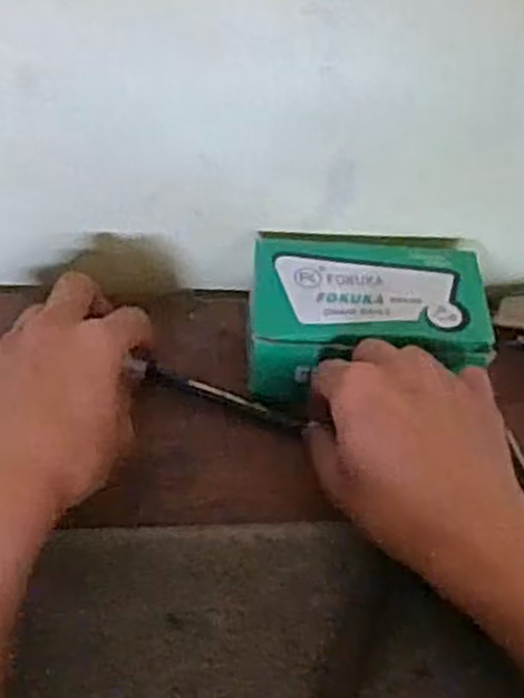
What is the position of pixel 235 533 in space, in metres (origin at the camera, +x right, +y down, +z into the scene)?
(-0.013, 0.089, 0.389)

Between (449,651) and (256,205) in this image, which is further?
(256,205)

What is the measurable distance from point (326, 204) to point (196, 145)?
7.4 centimetres

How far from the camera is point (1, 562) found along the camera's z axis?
0.990 ft

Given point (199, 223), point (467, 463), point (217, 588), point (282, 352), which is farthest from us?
point (199, 223)

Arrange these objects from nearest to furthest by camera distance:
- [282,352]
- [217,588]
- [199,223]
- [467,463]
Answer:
1. [467,463]
2. [217,588]
3. [282,352]
4. [199,223]

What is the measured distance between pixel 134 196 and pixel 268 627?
0.758ft

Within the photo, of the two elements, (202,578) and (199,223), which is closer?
(202,578)

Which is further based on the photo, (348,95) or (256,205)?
(256,205)

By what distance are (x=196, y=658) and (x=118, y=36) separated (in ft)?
0.87

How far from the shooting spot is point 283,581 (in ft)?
1.23

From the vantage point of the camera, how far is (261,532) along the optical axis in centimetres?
39.0

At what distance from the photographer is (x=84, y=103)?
1.316 ft

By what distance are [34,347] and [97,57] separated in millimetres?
125

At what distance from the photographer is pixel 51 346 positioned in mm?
369

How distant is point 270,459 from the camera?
0.43m

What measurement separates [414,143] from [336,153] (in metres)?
0.04

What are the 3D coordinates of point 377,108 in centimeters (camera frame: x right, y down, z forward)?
(5.3, -10.6, 40.9)

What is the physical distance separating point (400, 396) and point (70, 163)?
8.00 inches

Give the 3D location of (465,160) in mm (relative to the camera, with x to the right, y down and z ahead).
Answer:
(101, -90, 439)

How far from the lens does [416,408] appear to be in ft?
1.14

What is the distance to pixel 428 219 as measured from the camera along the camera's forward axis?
467 mm

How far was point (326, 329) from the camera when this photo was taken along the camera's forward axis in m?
0.42
